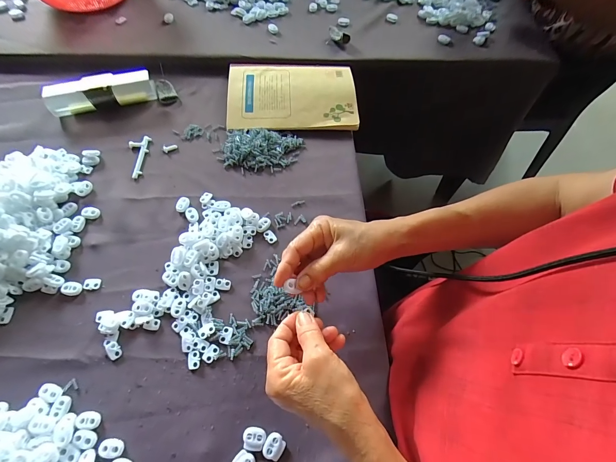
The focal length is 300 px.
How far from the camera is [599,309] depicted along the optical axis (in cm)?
19.1

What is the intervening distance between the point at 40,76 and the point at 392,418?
74.4 cm

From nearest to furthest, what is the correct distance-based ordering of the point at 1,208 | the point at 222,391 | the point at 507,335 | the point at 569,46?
1. the point at 507,335
2. the point at 222,391
3. the point at 1,208
4. the point at 569,46

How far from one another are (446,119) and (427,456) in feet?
2.05

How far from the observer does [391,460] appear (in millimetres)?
217

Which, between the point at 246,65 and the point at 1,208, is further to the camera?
the point at 246,65

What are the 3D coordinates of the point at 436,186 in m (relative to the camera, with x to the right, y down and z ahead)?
(0.428, -0.148, 1.004)

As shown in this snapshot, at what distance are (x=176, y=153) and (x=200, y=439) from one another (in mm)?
371

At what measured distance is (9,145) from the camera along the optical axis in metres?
0.46

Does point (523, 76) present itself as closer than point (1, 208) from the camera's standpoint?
No

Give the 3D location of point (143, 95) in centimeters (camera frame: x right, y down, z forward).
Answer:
(-26.7, -22.1, 49.1)

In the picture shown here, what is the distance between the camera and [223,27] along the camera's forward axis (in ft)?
1.89

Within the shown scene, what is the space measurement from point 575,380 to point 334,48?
581mm

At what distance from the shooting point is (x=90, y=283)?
36.5 centimetres

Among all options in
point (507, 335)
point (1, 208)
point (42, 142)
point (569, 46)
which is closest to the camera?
point (507, 335)

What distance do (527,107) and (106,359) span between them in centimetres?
85.2

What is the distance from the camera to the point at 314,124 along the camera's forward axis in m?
0.48

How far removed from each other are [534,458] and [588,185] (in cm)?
27.3

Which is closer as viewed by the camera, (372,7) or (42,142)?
(42,142)

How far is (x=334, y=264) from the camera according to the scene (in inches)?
11.44

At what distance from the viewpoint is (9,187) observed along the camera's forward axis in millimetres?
380

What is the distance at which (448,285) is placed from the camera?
34.3cm

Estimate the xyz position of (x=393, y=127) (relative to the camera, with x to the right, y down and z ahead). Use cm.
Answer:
(18.9, -22.8, 66.6)
